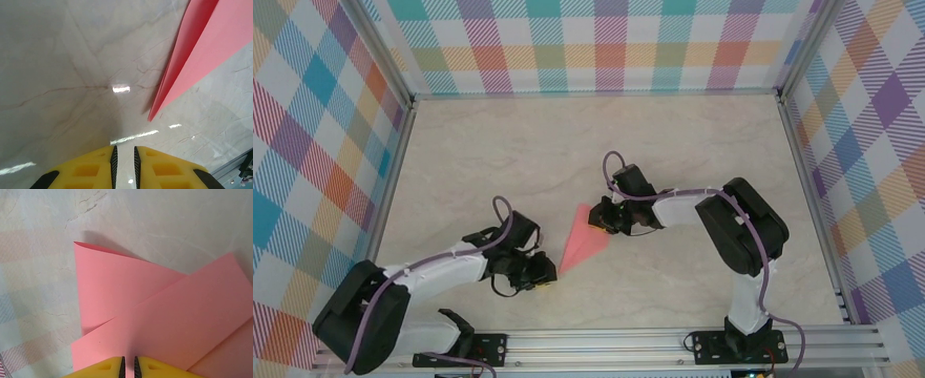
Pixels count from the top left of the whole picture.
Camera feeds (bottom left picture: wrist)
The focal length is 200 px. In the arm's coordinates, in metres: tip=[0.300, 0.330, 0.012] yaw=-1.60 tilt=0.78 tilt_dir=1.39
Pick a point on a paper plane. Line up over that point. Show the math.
Paper plane: at (184, 317)
Spot straight below the gripper: (132, 364)
Gap right in the picture ≈ 0.024 m
Gap up in the picture ≈ 0.034 m
Picture right, in the arm's axes = (cos(yaw), sin(yaw)) = (cos(-1.60), sin(-1.60)) = (-0.029, -1.000)
Picture up, in the arm's axes = (-sin(yaw), cos(yaw)) = (1.000, -0.029)
Move = gap right × picture right + gap up × picture up = 0.024 × (-0.029, -1.000) + 0.034 × (1.000, -0.029) = (0.033, -0.025) m
Goal = tip + move = (0.300, 0.330) + (0.033, -0.025) = (0.333, 0.305) m
Length of the move = √(0.033² + (-0.025)²) = 0.041 m
Lined up to begin with (within 0.02 m)? 0.041 ≥ 0.02, so no
